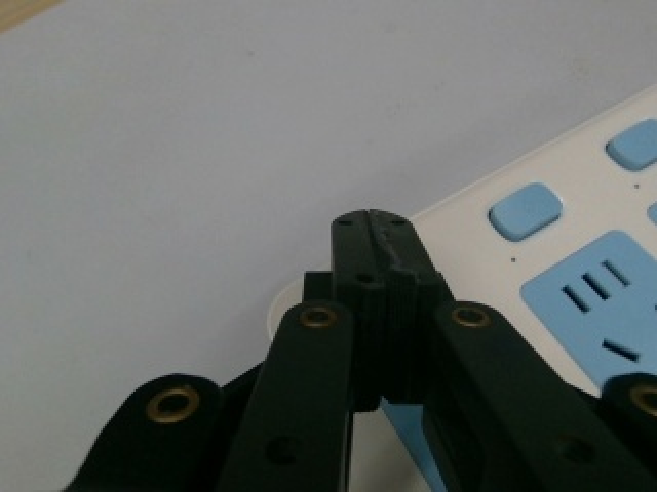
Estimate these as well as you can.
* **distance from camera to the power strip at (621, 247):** 110 millimeters
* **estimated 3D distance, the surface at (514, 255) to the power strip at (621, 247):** 27 millimeters
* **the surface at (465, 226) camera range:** 117 millimeters
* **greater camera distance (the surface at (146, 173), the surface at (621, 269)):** the surface at (146, 173)
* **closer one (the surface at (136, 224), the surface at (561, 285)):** the surface at (561, 285)
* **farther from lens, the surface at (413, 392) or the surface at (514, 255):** the surface at (514, 255)
